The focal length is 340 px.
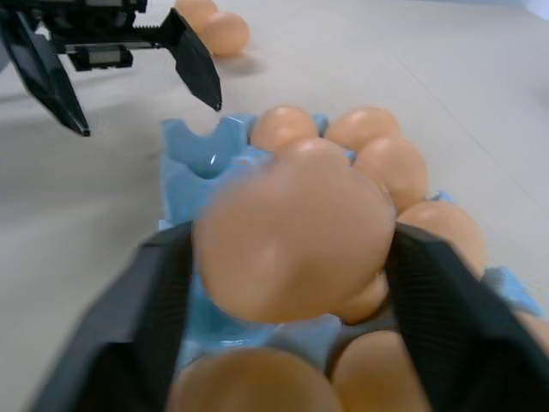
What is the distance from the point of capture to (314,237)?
0.259ft

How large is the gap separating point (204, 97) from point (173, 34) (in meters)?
0.047

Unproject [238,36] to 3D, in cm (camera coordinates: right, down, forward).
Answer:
(-3.0, -17.0, 33.9)

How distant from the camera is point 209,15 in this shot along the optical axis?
0.336 metres

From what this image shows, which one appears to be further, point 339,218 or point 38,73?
point 38,73

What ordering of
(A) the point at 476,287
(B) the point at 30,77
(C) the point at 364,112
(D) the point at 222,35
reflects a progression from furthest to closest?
(D) the point at 222,35 → (C) the point at 364,112 → (B) the point at 30,77 → (A) the point at 476,287

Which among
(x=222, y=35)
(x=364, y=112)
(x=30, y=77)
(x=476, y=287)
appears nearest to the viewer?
(x=476, y=287)

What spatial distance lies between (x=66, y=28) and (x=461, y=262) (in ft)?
0.733

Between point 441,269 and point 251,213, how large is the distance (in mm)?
44

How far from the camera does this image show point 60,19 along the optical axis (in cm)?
18.1

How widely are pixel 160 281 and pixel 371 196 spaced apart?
0.058 m

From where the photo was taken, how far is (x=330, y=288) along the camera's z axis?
81 mm

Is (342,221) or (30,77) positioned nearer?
(342,221)

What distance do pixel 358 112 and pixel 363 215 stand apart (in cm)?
14.9

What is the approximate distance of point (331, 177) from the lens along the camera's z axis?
3.43 inches

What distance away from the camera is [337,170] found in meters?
0.090

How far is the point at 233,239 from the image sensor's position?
8.3 centimetres

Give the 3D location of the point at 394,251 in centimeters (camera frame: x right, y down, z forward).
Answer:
(3.2, 1.2, 8.7)

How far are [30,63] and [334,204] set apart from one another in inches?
6.35

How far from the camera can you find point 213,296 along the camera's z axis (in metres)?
0.085

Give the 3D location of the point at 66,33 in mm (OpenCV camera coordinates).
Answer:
(-115, -97, 190)

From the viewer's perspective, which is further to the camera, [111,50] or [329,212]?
[111,50]

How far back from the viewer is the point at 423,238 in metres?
0.079
